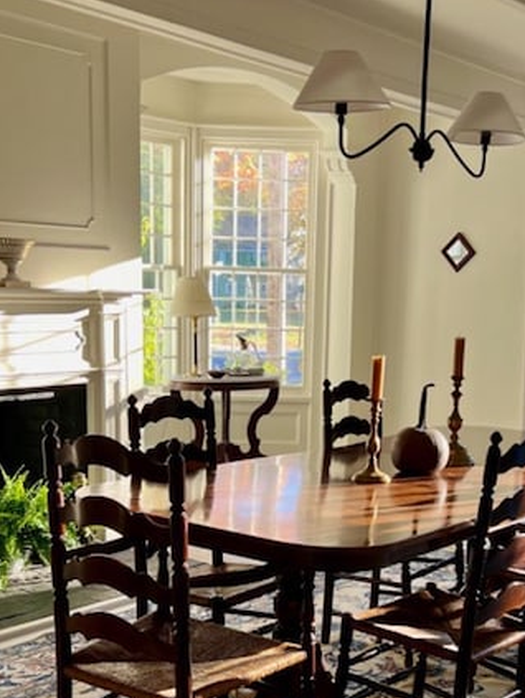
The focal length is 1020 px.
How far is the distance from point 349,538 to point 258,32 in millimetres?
2863

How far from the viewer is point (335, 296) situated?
24.1 feet

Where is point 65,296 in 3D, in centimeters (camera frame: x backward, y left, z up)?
(-490, 91, 24)

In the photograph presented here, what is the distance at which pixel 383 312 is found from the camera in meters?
7.65

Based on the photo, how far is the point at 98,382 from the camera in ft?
17.0

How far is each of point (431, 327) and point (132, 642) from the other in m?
5.43

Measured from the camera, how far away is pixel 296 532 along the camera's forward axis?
2646 millimetres

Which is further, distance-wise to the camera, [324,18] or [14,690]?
[324,18]

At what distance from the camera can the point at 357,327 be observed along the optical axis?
24.2ft

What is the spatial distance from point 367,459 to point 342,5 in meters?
2.56

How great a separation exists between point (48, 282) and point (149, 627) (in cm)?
250

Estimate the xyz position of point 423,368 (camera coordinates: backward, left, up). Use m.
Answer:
(-7.56, -1.20, -0.15)

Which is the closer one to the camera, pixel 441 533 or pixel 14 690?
pixel 441 533

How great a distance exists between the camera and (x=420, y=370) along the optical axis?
24.8 ft

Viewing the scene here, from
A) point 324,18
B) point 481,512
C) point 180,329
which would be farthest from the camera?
point 180,329

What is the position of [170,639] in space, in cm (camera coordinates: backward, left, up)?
(-277, 25, -80)

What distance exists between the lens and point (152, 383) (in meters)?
6.97

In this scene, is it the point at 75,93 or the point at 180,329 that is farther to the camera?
the point at 180,329

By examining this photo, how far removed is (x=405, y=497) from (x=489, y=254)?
443 centimetres

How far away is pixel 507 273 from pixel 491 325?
390 mm

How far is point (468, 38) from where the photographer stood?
5977 millimetres

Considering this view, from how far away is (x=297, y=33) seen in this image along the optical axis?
497 cm

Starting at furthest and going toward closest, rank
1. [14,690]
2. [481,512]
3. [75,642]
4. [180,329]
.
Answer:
[180,329] > [75,642] > [14,690] > [481,512]
